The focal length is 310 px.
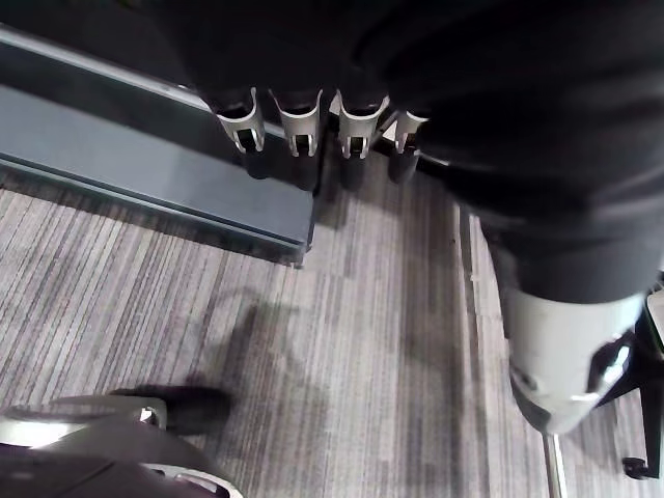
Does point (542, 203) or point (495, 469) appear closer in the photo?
point (542, 203)

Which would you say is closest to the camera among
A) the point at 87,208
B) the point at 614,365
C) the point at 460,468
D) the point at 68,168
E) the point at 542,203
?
the point at 542,203

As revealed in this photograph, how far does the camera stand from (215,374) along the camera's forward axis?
0.552 m

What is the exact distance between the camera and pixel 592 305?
3.07 inches

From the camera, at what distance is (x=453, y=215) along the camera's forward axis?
0.927 m

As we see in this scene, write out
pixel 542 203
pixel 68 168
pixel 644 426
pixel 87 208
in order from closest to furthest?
pixel 542 203, pixel 68 168, pixel 87 208, pixel 644 426

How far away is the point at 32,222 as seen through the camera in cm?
51.2

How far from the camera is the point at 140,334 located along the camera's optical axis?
525 mm

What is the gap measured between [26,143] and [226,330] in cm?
39.1

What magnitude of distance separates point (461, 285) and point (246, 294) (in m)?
0.562

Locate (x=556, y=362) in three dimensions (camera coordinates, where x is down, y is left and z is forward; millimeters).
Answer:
(31, -63, 93)

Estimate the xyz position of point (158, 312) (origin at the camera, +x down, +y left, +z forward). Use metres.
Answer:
(0.094, 0.316, 0.545)

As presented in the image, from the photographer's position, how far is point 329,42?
6.5cm

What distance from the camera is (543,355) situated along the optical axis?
9.3 cm

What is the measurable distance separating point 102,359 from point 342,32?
609mm

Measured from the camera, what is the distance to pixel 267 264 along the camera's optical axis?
65.1 cm

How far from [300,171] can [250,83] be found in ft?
0.274

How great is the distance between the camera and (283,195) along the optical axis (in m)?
0.550

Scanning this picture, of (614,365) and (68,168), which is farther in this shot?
(68,168)

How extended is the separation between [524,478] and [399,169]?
91.3 cm

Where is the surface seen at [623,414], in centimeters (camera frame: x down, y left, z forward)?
(47.8, -86.1, 95.7)

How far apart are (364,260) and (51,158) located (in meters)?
0.573

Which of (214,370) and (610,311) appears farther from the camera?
(214,370)
